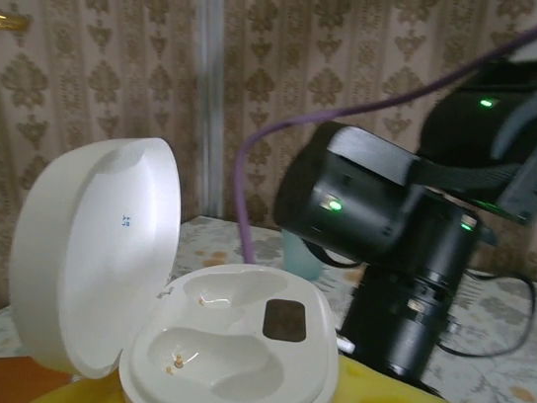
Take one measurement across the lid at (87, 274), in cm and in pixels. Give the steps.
Physical size ~ 4.1 cm
Endpoints: (63, 371), (121, 139)
Size in the image = sqrt((121 - 63)**2 + (371 - 139)**2) = 239 px
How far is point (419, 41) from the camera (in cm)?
64.6
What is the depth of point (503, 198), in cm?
20.0
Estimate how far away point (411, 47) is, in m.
0.65
